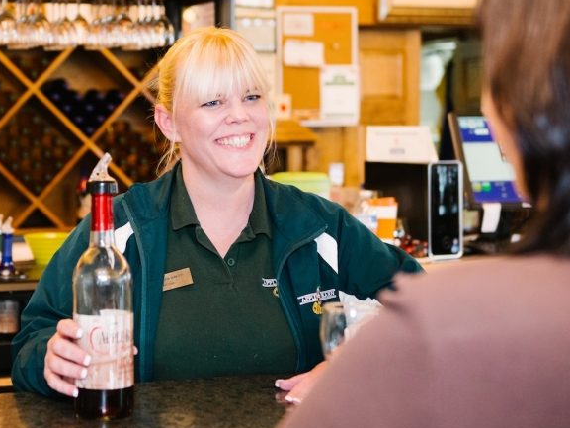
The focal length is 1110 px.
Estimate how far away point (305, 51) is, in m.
7.059
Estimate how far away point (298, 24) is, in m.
7.020
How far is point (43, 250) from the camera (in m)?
4.574
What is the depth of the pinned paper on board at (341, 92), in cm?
716.8
